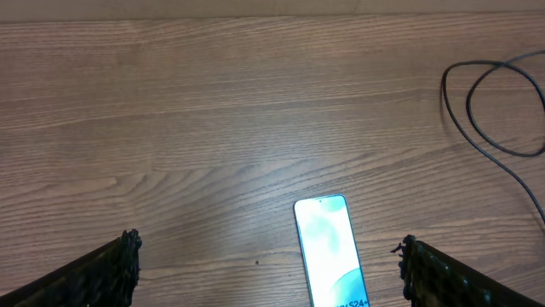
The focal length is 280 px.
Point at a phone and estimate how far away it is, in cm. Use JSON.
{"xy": [337, 289], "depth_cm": 36.2}
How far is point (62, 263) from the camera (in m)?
0.338
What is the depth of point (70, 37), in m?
0.419
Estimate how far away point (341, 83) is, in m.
0.453
